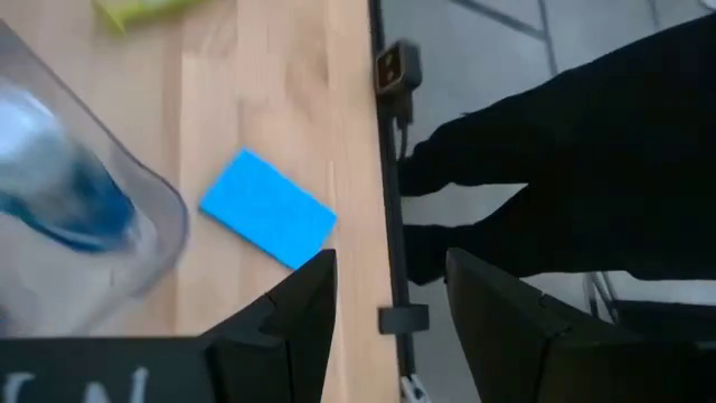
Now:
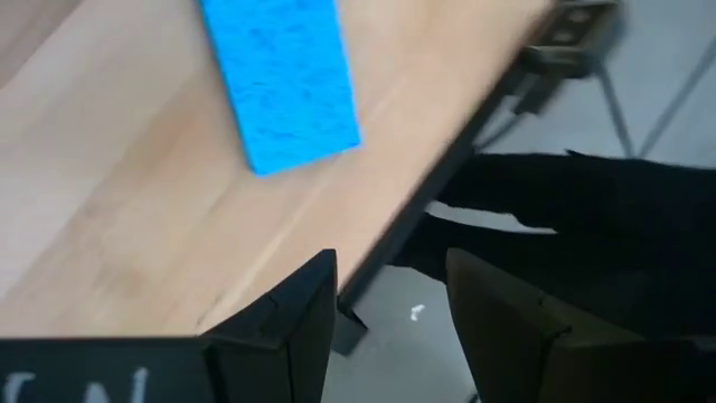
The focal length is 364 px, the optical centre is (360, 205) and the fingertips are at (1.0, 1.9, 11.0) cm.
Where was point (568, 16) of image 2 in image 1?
[385, 63]
